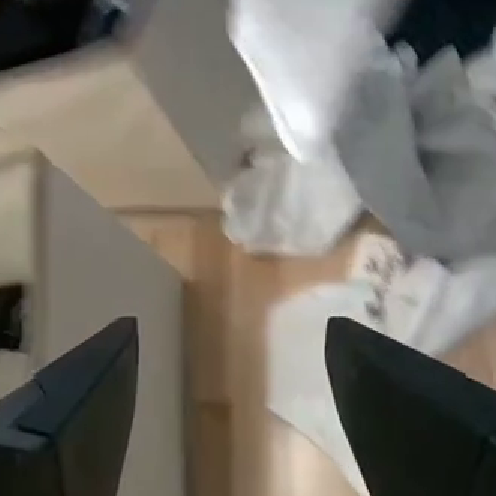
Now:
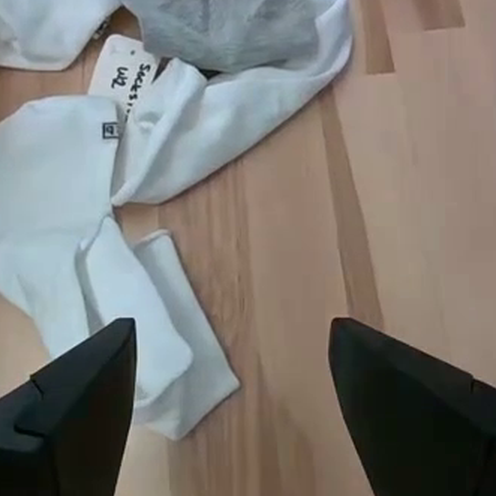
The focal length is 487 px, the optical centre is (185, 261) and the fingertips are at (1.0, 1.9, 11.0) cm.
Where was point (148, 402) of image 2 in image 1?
out of view
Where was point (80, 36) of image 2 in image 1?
[335, 230]
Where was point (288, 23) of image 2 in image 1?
out of view
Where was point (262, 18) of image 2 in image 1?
[494, 222]
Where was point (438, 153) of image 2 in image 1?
out of view
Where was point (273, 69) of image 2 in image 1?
out of view
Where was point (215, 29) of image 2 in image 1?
[452, 230]
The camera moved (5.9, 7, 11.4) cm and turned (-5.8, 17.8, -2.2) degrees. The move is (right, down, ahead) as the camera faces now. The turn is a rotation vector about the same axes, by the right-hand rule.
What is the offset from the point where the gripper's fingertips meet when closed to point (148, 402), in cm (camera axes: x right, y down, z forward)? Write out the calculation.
Match in image 1: out of view, so can't triangulate
Depth ≈ 18.7 cm
Right of the camera = (x - centre x) · depth / focal length = (148 - 185) · 18.7 / 487 = -1.4 cm
Down from the camera = (y - centre y) · depth / focal length = (402 - 261) · 18.7 / 487 = 5.4 cm
From the fingertips = (right, down, depth) - fingertips = (-1.4, 5.4, 18.7) - (1.0, 1.9, 11.0) = (-2.4, 3.5, 7.7) cm
Would closing now pinch that exact spot? no
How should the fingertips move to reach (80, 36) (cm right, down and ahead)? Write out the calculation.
Match in image 1: (335, 230)
Lens distortion: small
Corrected for the turn = (335, 230) rotated by (5.8, -17.8, 2.2) degrees = (182, 185)
Shift in y = 185 - 36 = 149 px
Pixels from centre = 185 - 261 = -76 px
Depth = (focal length · move down - pixels from centre · move ahead) / shift = (487 · 7 - (-76) · 11.4) / 149 = (3409 - (-866.4)) / 149 = 4275.4 / 149 = 28.7 cm
Right of the camera = (x - centre x) · depth / focal length = (80 - 185) · 28.7 / 487 = -6.2 cm
Down from the camera = (y - centre y) · depth / focal length = (36 - 261) · 28.7 / 487 = -13.3 cm
From the fingertips = (right, down, depth) - fingertips = (-6.2, -13.3, 28.7) - (1.0, 1.9, 11.0) = (-7.2, -15.2, 17.7) cm
Would closing now pinch that exact spot? no
